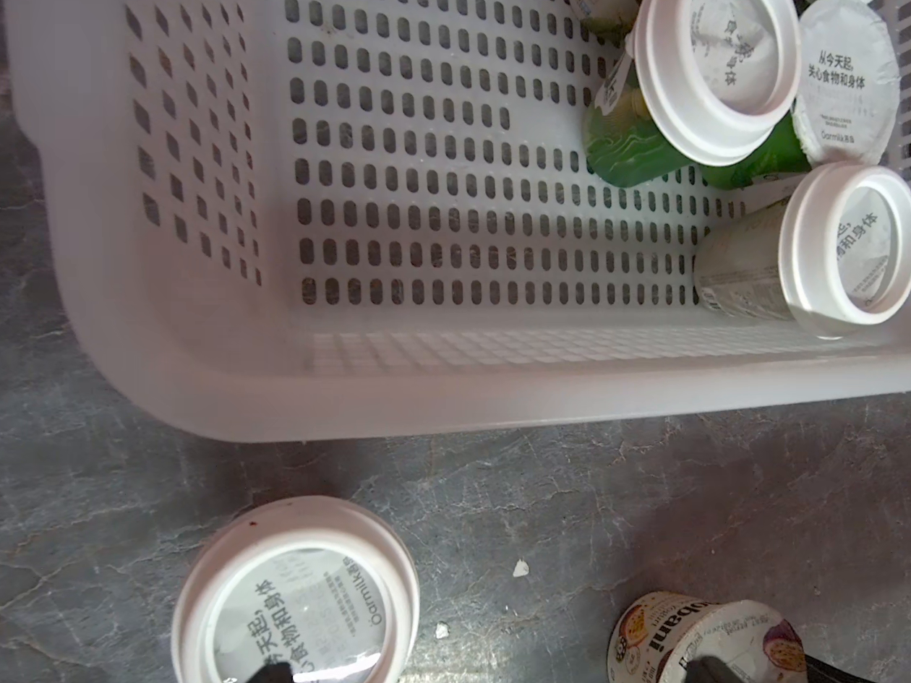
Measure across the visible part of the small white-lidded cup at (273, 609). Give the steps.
Physical span ≈ 6.8 cm
Opposite edges: (187, 578), (408, 659)
Span in pixels = √((408 − 187)² + (659 − 578)²) = 235 px
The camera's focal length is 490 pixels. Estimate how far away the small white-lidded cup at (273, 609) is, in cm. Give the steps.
Depth = focal length × physical span ÷ span in pixels = 490 × 6.8 ÷ 235 = 14.2 cm
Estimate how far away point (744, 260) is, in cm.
23.9
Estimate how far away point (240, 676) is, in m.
0.145
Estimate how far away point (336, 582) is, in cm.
15.9
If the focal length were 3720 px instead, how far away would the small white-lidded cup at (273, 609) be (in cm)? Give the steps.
Depth = focal length × physical span ÷ span in pixels = 3720 × 6.8 ÷ 235 = 107.6 cm
